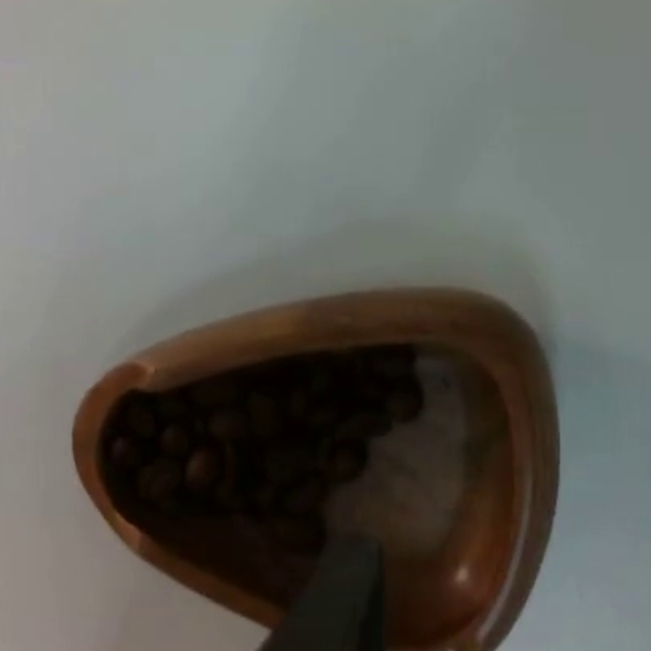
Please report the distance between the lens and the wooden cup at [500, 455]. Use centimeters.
19.3 cm.
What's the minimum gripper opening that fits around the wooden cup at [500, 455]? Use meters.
0.085 m.
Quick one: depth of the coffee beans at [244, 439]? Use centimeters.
19.3 cm.
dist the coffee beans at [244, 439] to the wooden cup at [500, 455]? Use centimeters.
5.1 cm.
